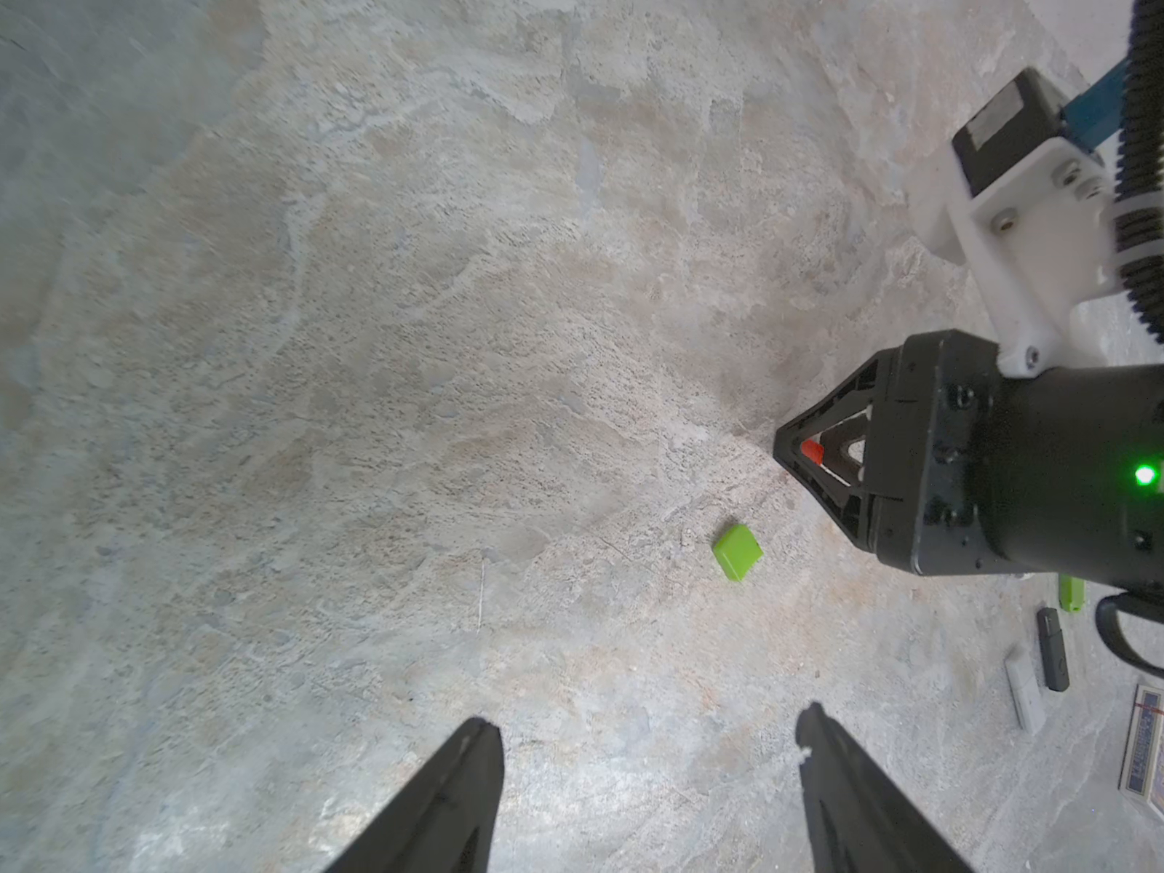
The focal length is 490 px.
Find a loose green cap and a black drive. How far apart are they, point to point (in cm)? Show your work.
Loose green cap: at (738, 553), depth ≈ 20.8 cm
Black drive: at (1052, 651), depth ≈ 33.6 cm
Difference across the image ≈ 25.5 cm
Depth difference = 33.6 − 20.8 = 12.8 cm
Distance = √(difference across the image² + depth difference²) = √(25.5² + 12.8²) = 28.5 cm
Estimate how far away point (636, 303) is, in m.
0.20
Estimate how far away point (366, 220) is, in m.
0.15
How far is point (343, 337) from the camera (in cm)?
14.8
